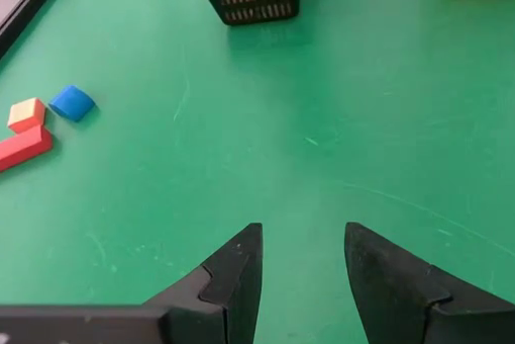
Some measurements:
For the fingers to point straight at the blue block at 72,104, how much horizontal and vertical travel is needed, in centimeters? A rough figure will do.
left 22 centimeters, up 2 centimeters

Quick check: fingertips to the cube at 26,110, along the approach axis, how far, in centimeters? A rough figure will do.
approx. 25 centimeters

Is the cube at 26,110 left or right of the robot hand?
left

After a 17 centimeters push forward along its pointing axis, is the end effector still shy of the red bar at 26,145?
yes

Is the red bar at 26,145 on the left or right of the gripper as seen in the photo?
left

